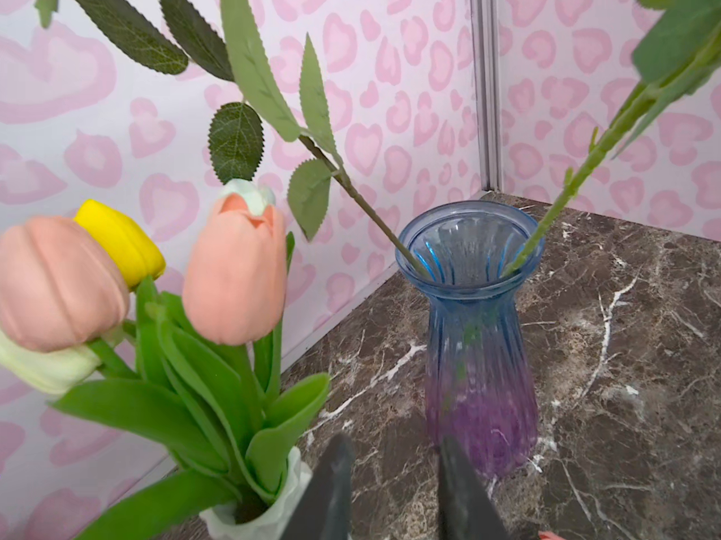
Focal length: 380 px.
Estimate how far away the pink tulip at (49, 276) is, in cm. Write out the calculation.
Real span ≈ 4.1 cm
Opposite edges: (25, 223), (80, 343)
Apparent span = √((80 − 25)² + (343 − 223)²) = 132 px
Distance from the camera = focal length × real span ÷ apparent span = 380 × 4.1 ÷ 132 = 11.8 cm
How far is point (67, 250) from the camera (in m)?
0.127
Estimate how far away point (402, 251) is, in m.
0.247
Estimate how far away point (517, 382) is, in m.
0.294
